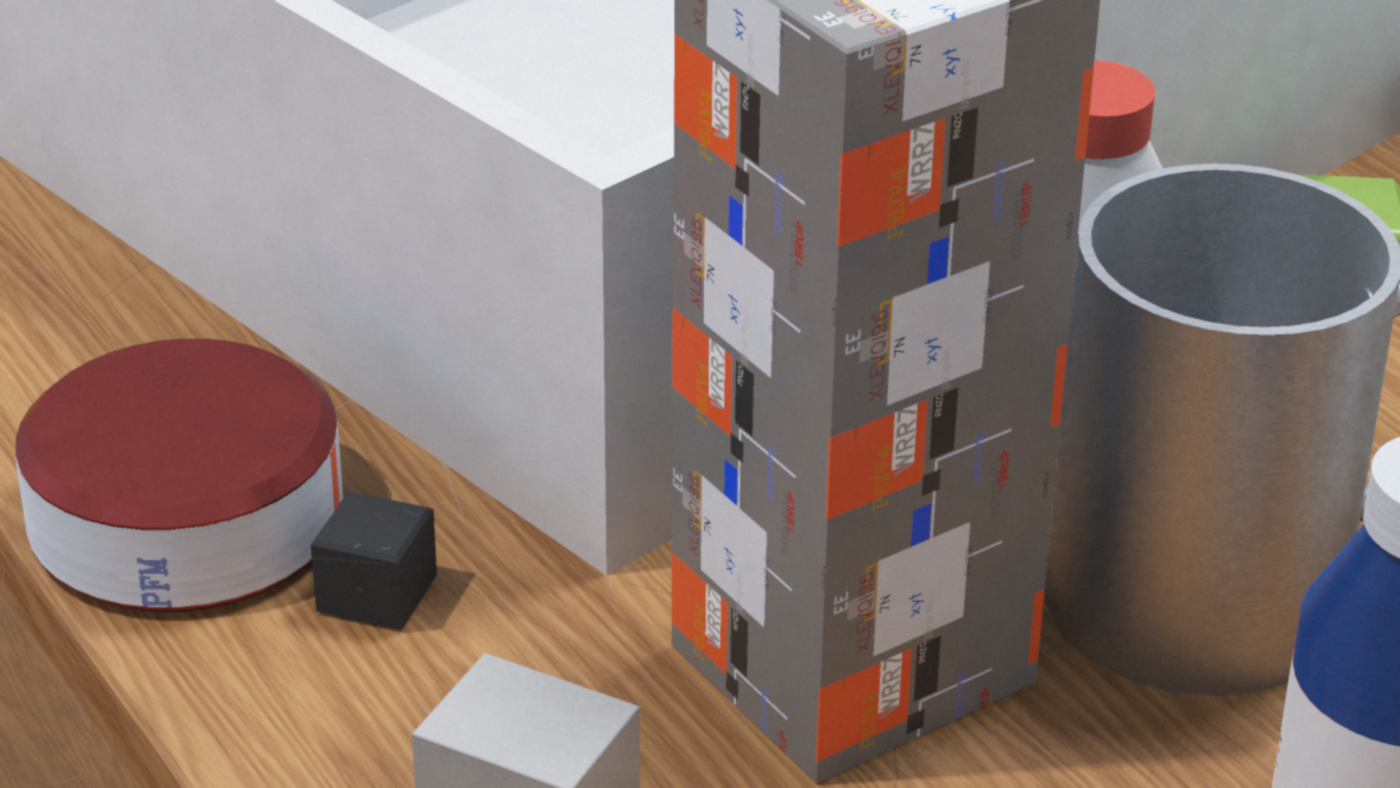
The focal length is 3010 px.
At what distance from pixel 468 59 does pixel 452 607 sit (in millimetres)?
295

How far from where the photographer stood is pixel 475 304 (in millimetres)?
799

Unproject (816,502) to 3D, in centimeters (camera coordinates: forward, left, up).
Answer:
(69.1, -2.7, -2.5)

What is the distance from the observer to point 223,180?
0.876 meters

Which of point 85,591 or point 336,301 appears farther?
point 336,301

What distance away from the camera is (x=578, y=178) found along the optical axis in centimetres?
74.0

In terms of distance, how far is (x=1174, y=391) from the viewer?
2.352 ft

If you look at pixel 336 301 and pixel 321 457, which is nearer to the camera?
pixel 321 457

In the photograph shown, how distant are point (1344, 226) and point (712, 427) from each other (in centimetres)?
16.9

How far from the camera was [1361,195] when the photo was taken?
921mm

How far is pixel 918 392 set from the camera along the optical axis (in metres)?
0.686

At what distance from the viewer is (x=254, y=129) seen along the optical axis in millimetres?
850

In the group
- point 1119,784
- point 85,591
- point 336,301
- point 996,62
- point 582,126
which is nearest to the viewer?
point 996,62

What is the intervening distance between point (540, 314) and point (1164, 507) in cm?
16.7

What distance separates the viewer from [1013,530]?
0.732 metres

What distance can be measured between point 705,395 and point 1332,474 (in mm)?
155

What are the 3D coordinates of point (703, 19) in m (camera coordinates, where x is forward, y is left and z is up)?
(0.665, -0.001, 0.083)
